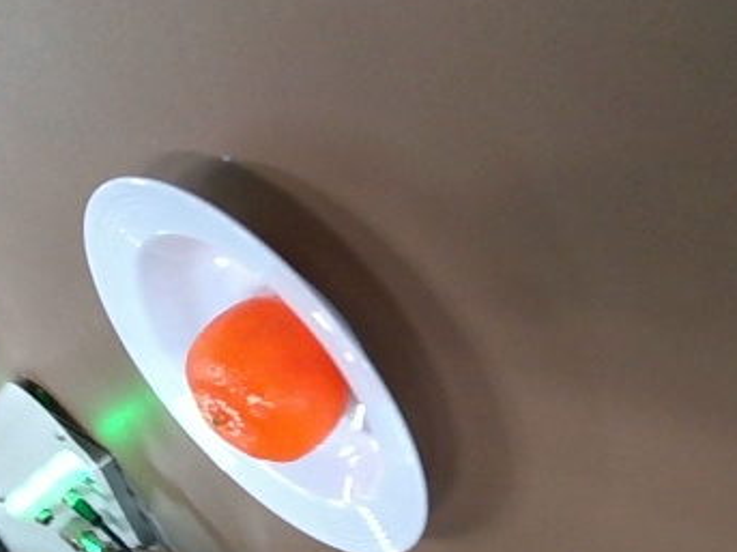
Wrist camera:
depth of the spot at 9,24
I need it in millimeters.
I'd say 433 millimeters.
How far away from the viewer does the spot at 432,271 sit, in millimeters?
309 millimeters, roughly.
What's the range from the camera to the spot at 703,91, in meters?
Depth: 0.200 meters.
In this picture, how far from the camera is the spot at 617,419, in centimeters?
28.2 centimeters.
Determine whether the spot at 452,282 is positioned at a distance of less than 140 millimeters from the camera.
nope
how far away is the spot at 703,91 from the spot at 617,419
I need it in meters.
About 0.125 meters.
